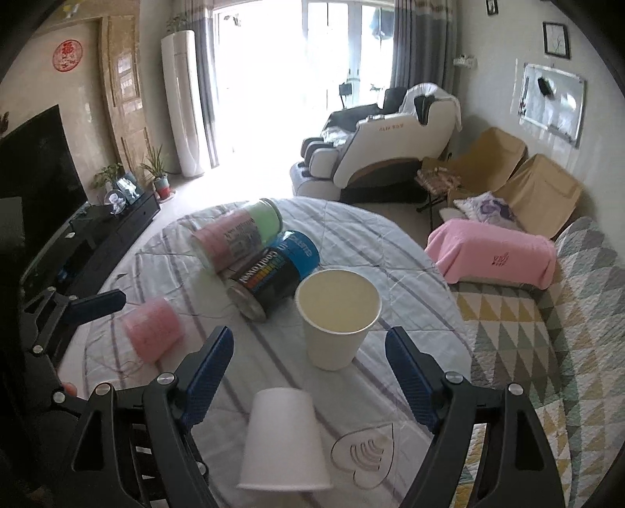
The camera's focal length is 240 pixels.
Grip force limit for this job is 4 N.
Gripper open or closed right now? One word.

Open

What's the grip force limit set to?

4 N

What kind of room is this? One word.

Lounge

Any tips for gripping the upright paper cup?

Light squeeze, it crushes easily

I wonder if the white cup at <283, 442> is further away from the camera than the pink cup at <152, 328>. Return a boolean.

False

